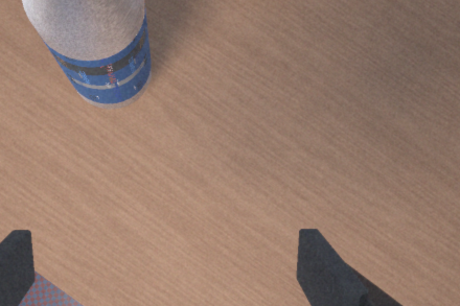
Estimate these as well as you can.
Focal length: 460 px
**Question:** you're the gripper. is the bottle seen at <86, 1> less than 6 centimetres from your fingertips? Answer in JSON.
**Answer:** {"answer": false}

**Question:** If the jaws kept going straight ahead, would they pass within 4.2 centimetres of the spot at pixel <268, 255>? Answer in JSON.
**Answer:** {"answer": false}

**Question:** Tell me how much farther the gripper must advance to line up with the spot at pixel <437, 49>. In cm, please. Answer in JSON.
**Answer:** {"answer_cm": 23}

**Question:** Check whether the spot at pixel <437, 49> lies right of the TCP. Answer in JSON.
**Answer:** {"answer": true}

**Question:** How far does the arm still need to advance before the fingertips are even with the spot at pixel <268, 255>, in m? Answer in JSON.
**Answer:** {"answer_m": 0.17}

